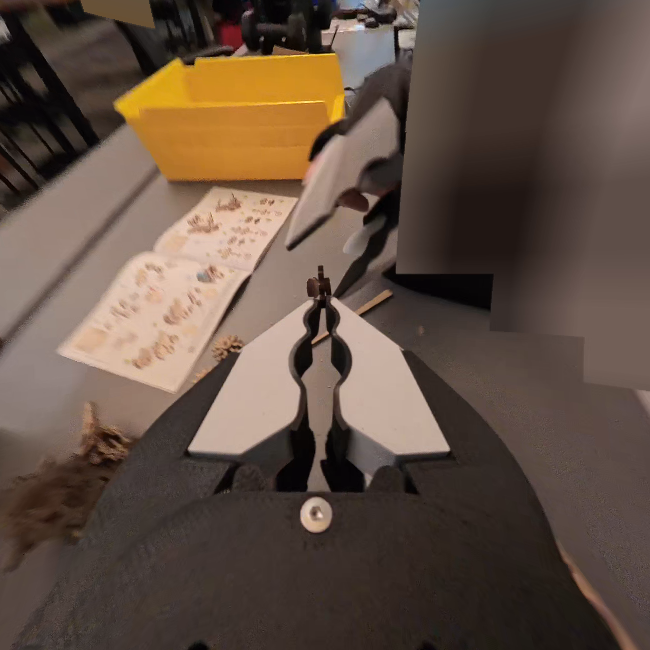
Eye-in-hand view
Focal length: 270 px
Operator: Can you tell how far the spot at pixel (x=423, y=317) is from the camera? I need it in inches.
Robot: About 10.6 inches.
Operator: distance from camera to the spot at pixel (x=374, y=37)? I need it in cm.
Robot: 100.8 centimetres, roughly.
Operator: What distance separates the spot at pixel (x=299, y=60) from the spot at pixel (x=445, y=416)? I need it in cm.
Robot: Best guess: 60.9 centimetres.
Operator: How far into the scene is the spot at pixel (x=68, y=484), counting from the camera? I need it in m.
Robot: Approximately 0.154 metres.
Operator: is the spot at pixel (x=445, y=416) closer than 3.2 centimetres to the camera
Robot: nope
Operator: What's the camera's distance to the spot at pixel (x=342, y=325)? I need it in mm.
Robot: The depth is 109 millimetres.
